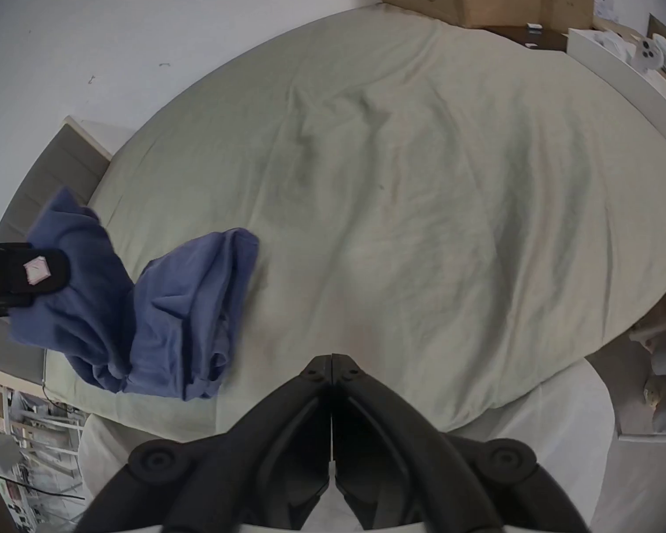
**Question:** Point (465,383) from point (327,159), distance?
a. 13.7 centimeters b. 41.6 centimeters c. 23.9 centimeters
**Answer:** c

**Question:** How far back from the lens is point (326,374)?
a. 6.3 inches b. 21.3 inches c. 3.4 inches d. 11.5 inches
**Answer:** c

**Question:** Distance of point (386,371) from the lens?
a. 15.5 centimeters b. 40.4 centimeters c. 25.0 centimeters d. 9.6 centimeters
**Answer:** a

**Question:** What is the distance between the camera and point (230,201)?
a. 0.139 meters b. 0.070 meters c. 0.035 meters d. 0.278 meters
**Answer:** d

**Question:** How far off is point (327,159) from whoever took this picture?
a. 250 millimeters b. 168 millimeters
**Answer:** a

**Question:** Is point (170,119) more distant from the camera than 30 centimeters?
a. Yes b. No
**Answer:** a

